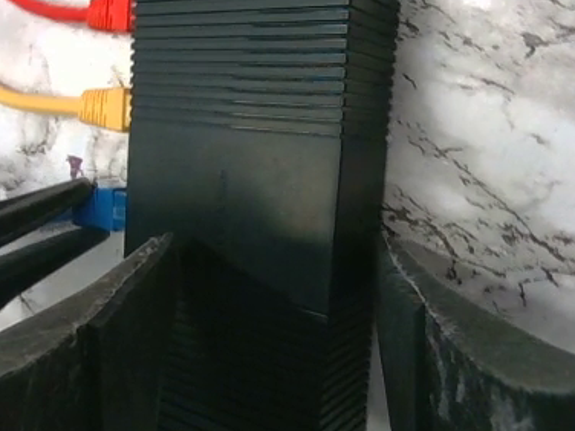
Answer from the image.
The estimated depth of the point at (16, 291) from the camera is 16.7cm.
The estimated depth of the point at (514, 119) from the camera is 13.4cm.
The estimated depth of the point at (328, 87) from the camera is 12.8cm.
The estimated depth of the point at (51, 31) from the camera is 21.5cm.
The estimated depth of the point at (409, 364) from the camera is 10.0cm.
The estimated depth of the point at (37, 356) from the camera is 7.8cm.
